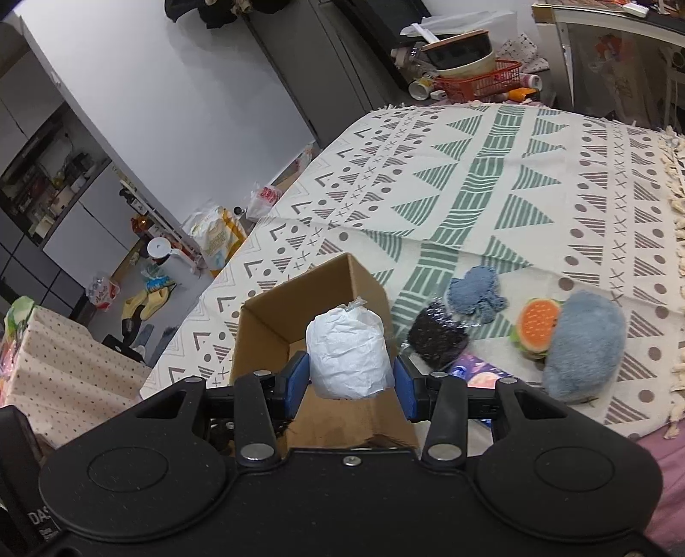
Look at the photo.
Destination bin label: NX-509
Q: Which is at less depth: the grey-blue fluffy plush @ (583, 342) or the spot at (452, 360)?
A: the grey-blue fluffy plush @ (583, 342)
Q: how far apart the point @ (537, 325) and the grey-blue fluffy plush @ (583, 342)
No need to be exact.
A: 2 inches
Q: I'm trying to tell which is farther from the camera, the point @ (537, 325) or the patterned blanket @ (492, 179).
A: the patterned blanket
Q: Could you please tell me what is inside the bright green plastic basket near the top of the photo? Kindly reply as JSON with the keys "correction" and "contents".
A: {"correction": "The basket is red, not green.", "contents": "Bowl-like containers and other small items"}
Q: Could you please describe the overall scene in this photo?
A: The photo shows a lived-in room with a large surface covered by a patterned cloth in white, green and brown. An open cardboard box and several small items, including a fluffy grey-blue object, rest on the cloth. Household items and bags are scattered around the edges of the room, and a kitchen-like area is visible on the left.
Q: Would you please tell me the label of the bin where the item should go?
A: The item should go in the bin labelled NX-509.
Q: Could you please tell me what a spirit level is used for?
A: A spirit level is used to check whether a surface is perfectly horizontal or vertical.
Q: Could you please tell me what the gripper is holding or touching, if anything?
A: The gripper is holding a crumpled white bundle between its blue-tipped fingers.
